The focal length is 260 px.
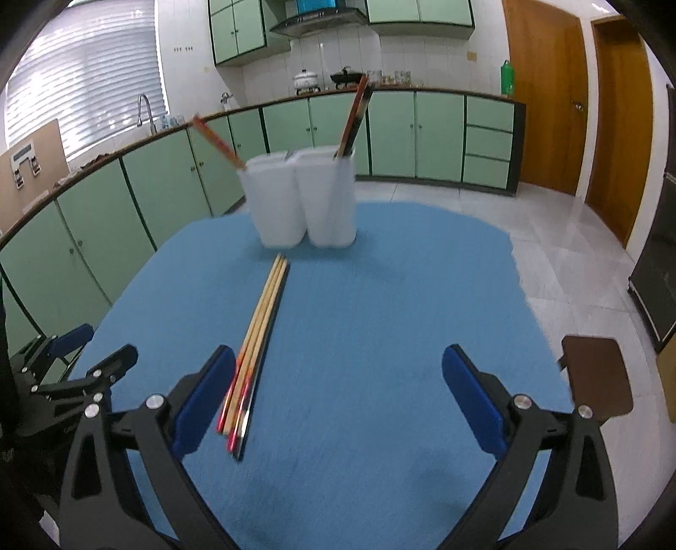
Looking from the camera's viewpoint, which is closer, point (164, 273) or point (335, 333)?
point (335, 333)

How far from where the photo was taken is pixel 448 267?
0.290 m

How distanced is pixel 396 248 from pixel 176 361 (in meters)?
0.291

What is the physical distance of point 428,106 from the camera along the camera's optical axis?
143.7cm

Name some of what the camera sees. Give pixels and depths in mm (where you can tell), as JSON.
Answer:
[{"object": "holders", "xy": [304, 199], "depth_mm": 307}, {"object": "brown chair seat", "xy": [596, 377]}]

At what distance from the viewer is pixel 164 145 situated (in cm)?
108.9

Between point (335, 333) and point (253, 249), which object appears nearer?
point (335, 333)

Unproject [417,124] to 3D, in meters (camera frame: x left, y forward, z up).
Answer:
(-0.558, 1.553, 1.092)

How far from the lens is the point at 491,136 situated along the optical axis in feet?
4.584

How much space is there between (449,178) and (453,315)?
184.2cm

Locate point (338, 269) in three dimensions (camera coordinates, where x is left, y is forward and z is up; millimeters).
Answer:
(1, 306, 9)

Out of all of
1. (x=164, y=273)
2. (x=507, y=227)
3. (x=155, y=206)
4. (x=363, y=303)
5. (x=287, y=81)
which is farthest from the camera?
(x=287, y=81)

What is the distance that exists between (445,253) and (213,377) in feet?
0.984

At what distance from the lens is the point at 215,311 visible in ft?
0.883

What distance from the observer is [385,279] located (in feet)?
0.931

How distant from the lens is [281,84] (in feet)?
6.745

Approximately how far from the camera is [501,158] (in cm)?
146.6

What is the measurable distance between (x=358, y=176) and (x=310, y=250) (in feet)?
6.011
